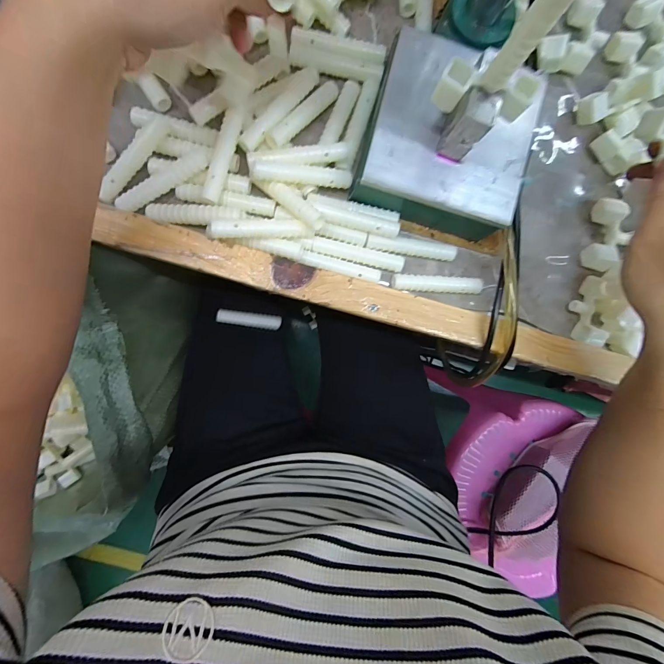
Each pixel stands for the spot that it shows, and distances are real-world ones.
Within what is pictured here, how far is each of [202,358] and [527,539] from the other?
20.78 inches

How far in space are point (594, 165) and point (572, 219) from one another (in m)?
0.055

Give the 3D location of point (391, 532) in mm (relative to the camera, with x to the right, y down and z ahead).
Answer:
(46, 154, 254)

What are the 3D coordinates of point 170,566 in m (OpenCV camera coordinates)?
(-0.095, 0.138, 0.194)

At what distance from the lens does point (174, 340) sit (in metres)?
0.481

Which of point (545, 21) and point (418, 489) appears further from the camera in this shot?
point (418, 489)

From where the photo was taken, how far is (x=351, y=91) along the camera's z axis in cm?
28.3

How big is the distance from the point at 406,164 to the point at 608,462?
283 millimetres

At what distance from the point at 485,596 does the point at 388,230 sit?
26.9cm

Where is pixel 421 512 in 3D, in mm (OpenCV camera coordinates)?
(91, 183, 336)

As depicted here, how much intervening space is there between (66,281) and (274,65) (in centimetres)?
23.0

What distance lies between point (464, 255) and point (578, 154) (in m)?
0.148

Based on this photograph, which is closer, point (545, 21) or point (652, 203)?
point (545, 21)

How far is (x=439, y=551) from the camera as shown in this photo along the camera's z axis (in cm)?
24.6

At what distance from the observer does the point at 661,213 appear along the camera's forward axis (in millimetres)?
211

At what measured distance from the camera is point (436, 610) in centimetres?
20.7

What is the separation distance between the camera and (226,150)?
0.260 metres

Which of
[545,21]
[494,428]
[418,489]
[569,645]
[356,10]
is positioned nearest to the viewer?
[545,21]

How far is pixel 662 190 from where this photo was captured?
216 millimetres

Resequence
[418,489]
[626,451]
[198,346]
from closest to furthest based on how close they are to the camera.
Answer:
1. [626,451]
2. [418,489]
3. [198,346]

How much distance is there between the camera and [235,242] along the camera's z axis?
265mm

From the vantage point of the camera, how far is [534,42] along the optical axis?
17.3 cm

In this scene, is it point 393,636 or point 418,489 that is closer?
point 393,636
